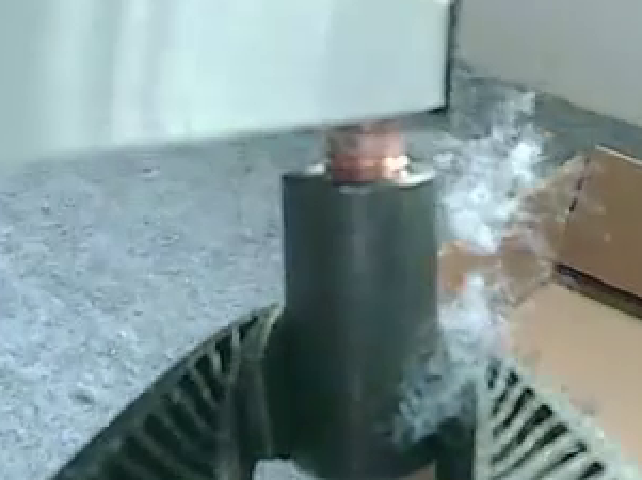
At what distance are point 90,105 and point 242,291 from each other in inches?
12.70

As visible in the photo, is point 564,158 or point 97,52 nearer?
point 97,52

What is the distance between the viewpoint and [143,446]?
100mm

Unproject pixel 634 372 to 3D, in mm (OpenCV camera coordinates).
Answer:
(110, 47, 334)

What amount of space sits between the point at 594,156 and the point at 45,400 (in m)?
0.216

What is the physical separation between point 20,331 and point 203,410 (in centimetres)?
28.0

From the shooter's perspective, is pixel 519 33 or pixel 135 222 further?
pixel 519 33

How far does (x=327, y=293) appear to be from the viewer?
0.110 meters

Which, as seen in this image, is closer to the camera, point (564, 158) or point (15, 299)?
point (15, 299)

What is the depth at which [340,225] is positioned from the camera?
0.352 ft

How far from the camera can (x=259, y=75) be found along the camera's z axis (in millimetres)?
79

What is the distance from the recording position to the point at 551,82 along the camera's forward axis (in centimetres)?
54.5

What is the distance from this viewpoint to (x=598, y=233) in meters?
0.368

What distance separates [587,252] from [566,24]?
0.656ft

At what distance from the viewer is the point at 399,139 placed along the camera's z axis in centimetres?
10.8

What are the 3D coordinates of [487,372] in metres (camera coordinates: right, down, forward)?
(0.019, 0.015, 0.112)

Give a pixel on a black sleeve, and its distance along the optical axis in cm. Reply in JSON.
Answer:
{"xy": [359, 314], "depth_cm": 11.0}

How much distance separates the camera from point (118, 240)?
42.1cm
